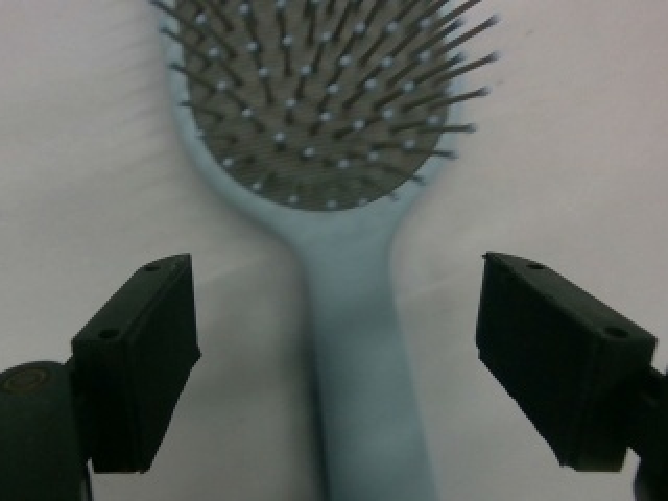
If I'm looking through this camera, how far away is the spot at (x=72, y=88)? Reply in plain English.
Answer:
Along the camera's viewing axis, the spot at (x=72, y=88) is 4.8 inches out.
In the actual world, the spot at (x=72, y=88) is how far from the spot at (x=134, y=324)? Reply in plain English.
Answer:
The distance separating the spot at (x=72, y=88) and the spot at (x=134, y=324) is roughly 3.6 inches.
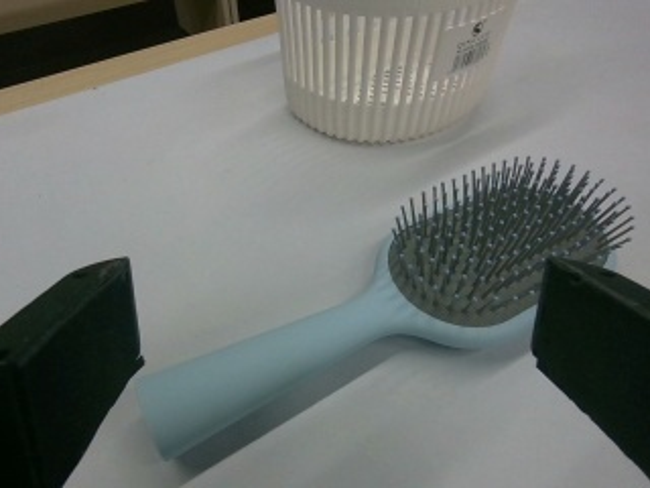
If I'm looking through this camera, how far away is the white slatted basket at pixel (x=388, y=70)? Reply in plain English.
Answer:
Along the camera's viewing axis, the white slatted basket at pixel (x=388, y=70) is 9.6 inches out.
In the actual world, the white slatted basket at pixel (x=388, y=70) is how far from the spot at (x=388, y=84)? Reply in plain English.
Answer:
The distance separating the white slatted basket at pixel (x=388, y=70) and the spot at (x=388, y=84) is roughly 0.3 inches.
